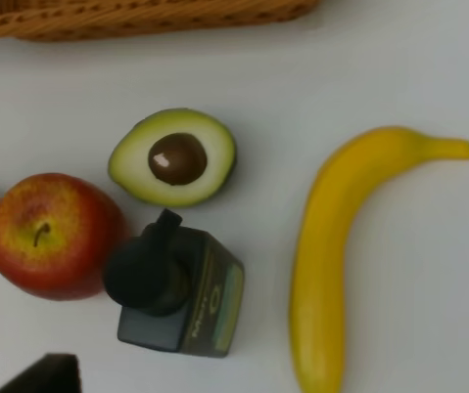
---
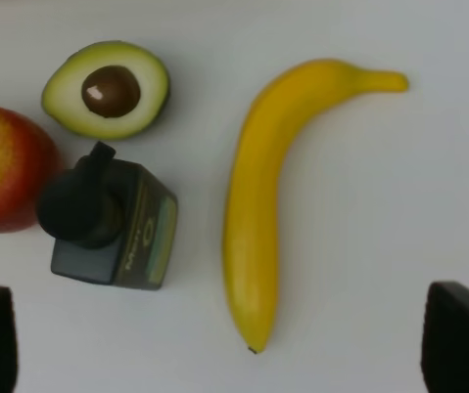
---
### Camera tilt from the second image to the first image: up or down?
up

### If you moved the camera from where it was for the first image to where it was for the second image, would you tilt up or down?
down

